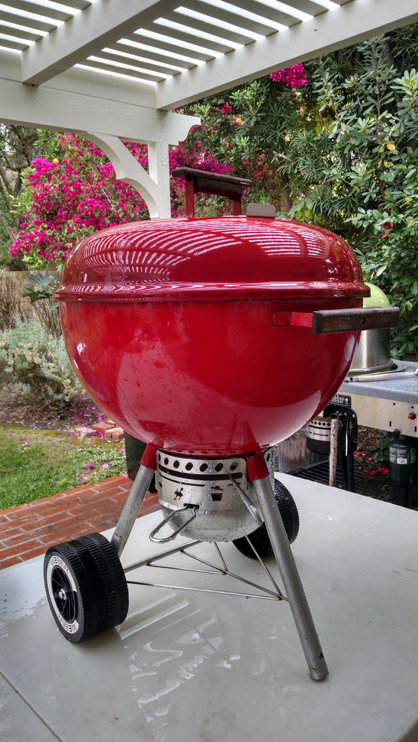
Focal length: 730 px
**Question:** What's the z-distance of the grill leg at (291, 579) from the camera in feet? Roughly is fine. Return JSON.
**Answer:** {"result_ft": 5}

**Question:** Grasp planning: width of the red grill bowl in feet? Roughly is fine. Return JSON.
**Answer:** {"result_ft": 2}

**Question:** Need to know the nearer one: the red grill bowl or the black grill wheel at (85, 587). Return JSON.
**Answer:** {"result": "red grill bowl"}

**Question:** Can the hand, opened 0.6 ft, get around the black grill wheel at (85, 587)? Return JSON.
**Answer:** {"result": false}

